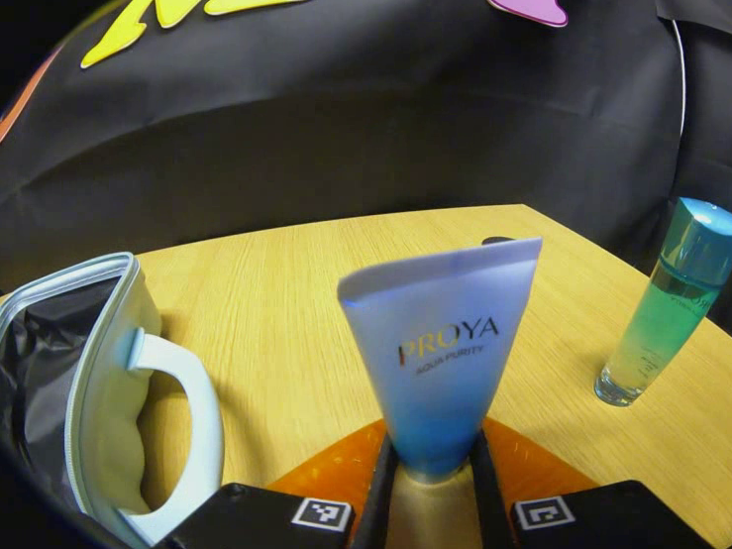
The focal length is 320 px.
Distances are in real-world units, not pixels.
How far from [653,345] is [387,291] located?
14.2 centimetres

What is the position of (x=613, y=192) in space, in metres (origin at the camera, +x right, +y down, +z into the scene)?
(0.424, -0.175, 0.408)

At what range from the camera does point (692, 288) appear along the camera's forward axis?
77mm

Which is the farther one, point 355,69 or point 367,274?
point 355,69

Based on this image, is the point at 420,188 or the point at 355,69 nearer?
the point at 355,69

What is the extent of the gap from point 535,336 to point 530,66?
1.255 ft

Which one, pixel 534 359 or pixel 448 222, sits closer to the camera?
pixel 534 359

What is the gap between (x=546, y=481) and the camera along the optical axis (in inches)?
2.57

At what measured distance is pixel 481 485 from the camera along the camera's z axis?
0.238ft

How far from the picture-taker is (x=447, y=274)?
2.53 inches

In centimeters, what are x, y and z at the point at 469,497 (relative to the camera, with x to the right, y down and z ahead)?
(4.0, 11.9, 10.6)

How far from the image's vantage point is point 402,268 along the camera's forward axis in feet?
0.211

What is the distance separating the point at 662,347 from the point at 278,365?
236 millimetres

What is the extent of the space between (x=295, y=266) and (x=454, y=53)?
32.7 centimetres

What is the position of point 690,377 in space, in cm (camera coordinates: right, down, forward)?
(23.9, 9.0, 12.7)

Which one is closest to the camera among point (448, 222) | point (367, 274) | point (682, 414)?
point (367, 274)

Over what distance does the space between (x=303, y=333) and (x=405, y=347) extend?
17.8 centimetres

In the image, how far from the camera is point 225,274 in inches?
12.49

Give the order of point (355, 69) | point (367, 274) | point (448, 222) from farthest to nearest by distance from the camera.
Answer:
point (448, 222) > point (355, 69) > point (367, 274)

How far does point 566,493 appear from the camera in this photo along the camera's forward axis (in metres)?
0.056

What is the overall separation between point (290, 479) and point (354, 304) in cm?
7.4

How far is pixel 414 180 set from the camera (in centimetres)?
37.1

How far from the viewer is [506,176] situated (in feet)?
1.246
